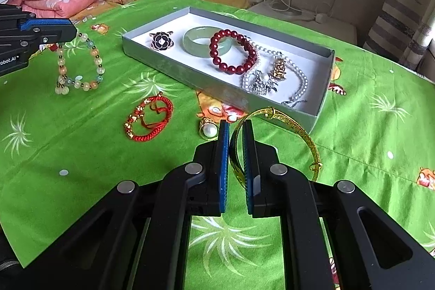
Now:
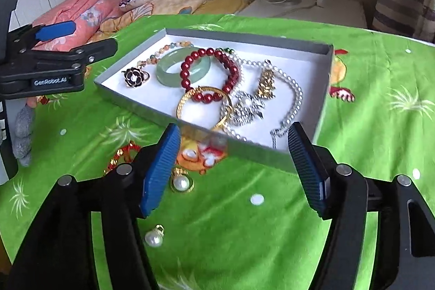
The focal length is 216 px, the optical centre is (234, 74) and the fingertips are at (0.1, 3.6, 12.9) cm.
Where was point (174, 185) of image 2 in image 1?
[203, 132]
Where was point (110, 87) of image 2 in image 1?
[141, 43]
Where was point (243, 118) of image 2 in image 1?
[262, 89]
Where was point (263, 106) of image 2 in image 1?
[277, 84]
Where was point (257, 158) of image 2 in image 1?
[271, 120]
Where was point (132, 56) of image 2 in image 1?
[159, 23]
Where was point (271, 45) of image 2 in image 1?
[283, 41]
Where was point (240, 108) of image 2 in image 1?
[259, 81]
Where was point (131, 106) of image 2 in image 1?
[156, 65]
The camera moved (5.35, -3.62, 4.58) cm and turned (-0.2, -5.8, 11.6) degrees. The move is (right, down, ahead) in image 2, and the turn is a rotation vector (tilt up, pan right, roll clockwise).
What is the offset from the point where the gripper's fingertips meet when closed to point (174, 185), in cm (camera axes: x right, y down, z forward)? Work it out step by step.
In image 1: (203, 132)
Lens distortion: too large to triangulate
Estimated depth ≈ 16.1 cm
Right of the camera ≈ -5.2 cm
Down from the camera ≈ 9.4 cm
Offset = (right, down, depth) - fingertips = (-5.2, 9.4, 16.1) - (0.1, 3.6, 12.9) = (-5.3, 5.8, 3.2) cm
Would the fingertips close on that exact spot? no
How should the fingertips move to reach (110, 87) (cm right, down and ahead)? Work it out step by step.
In image 1: (141, 43)
Lens distortion: too large to triangulate
Estimated depth ≈ 29.0 cm
Right of the camera ≈ -19.0 cm
Down from the camera ≈ 1.9 cm
Offset = (right, down, depth) - fingertips = (-19.0, 1.9, 29.0) - (0.1, 3.6, 12.9) = (-19.1, -1.7, 16.1) cm
Would the fingertips close on that exact spot? no
